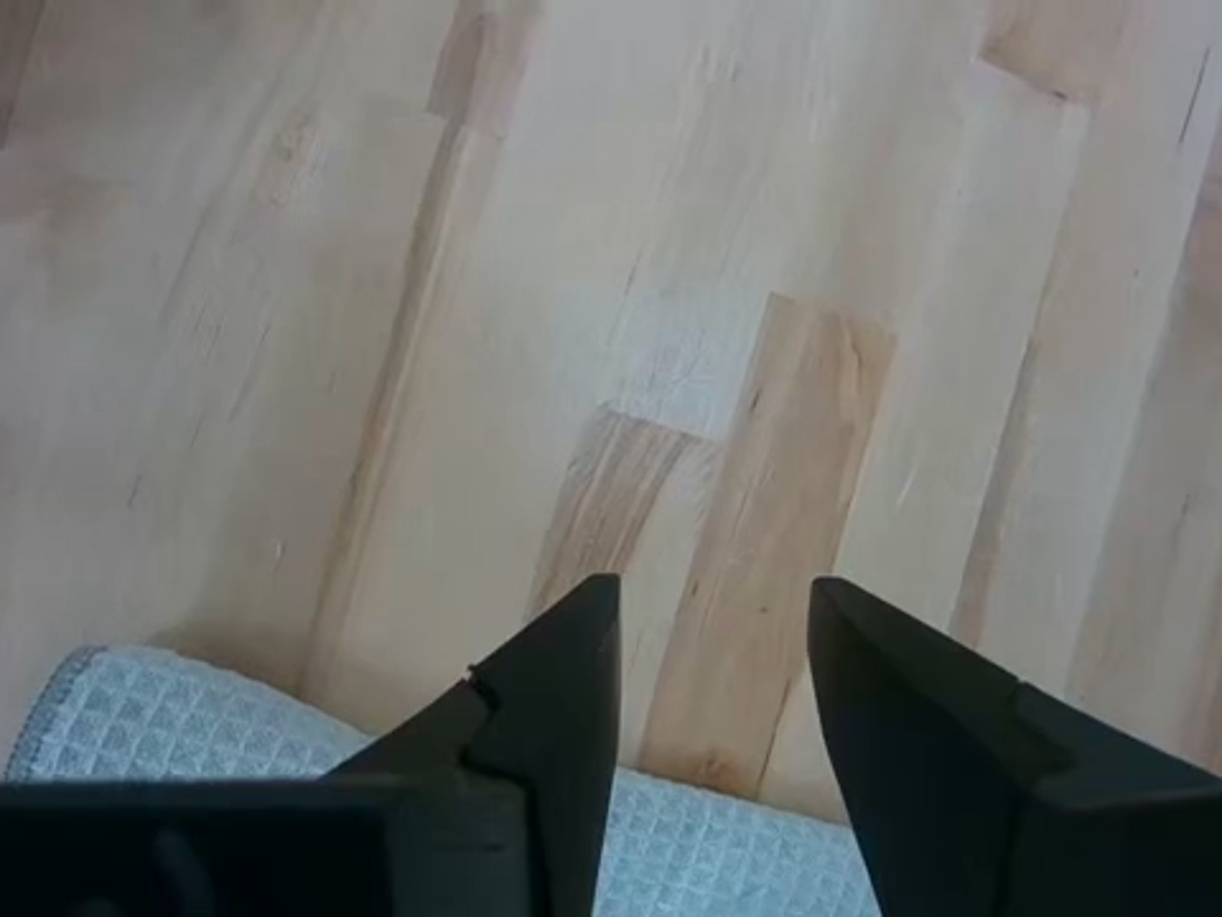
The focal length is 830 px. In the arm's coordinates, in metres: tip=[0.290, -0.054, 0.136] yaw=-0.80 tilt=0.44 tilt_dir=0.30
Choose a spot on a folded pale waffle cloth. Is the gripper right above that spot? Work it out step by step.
Folded pale waffle cloth: at (207, 742)
Going straight down, the gripper lands at: (582, 551)
Offset right in the image ≈ -0.098 m
Offset up in the image ≈ -0.047 m
Image right, in the arm's axes = (cos(yaw), sin(yaw)) = (cos(-0.80), sin(-0.80)) = (0.697, -0.717)
Image up, in the arm's axes = (-sin(yaw), cos(yaw)) = (0.717, 0.697)
Move = offset right × image right + offset up × image up = -0.098 × (0.697, -0.717) + (-0.047) × (0.717, 0.697) = (-0.102, 0.038) m
New position = tip + move = (0.290, -0.054) + (-0.102, 0.038) = (0.188, -0.016) m
Distance to move = √((-0.102)² + 0.038²) = 0.109 m
Lined up (within 0.02 m)? 0.109 ≥ 0.02, so no
